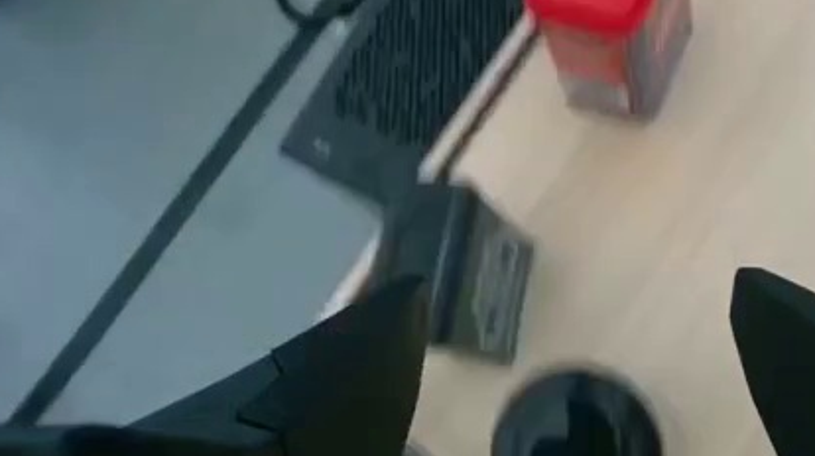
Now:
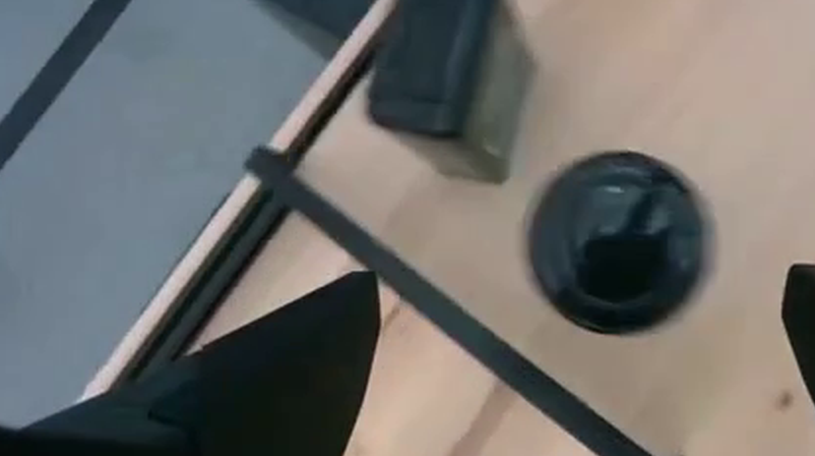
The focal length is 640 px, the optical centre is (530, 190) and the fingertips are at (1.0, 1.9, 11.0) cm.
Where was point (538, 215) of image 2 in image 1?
[500, 424]
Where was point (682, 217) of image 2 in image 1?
[631, 424]
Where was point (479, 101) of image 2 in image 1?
[468, 300]
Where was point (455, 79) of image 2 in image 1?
[441, 289]
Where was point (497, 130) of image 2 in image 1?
[492, 317]
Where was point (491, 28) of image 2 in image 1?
[473, 242]
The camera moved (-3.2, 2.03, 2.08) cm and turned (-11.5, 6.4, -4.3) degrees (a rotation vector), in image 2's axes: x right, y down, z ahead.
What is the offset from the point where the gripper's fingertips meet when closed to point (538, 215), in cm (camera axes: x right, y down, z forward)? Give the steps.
In image 1: (500, 424)
Lens distortion: small
Without the rotation = (500, 424) rotated by (11.5, -6.4, 4.3) degrees = (419, 283)
Shift in x = 419 - 538 = -119 px
Pixels from centre = 419 - 530 = -111 px
Depth = (focal length * move right - pixels from centre * move ahead) / shift = (640 * (-3.2) - (-111) * 2.08) / (-119) = (-2048 - (-230.88)) / (-119) = -1817.12 / (-119) = 15.3 cm
Right of the camera = (x - centre x) * depth / focal length = (538 - 530) * 15.3 / 640 = 0.2 cm
Down from the camera = (y - centre y) * depth / focal length = (215 - 190) * 15.3 / 640 = 0.6 cm
From the fingertips = (right, down, depth) - fingertips = (0.2, 0.6, 15.3) - (1.0, 1.9, 11.0) = (-0.8, -1.3, 4.3) cm
Would the fingertips close on that exact spot? no
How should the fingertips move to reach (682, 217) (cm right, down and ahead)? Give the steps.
In image 1: (631, 424)
Lens distortion: small
Without the rotation = (631, 424) rotated by (11.5, -6.4, 4.3) degrees = (543, 289)
Shift in x = 543 - 682 = -139 px
Pixels from centre = 543 - 530 = 13 px
Depth = (focal length * move right - pixels from centre * move ahead) / shift = (640 * (-3.2) - 13 * 2.08) / (-139) = (-2048 - 27.04) / (-139) = -2075.04 / (-139) = 14.9 cm
Right of the camera = (x - centre x) * depth / focal length = (682 - 530) * 14.9 / 640 = 3.5 cm
Down from the camera = (y - centre y) * depth / focal length = (217 - 190) * 14.9 / 640 = 0.6 cm
From the fingertips = (right, down, depth) - fingertips = (3.5, 0.6, 14.9) - (1.0, 1.9, 11.0) = (2.5, -1.3, 3.9) cm
Would the fingertips close on that exact spot? no
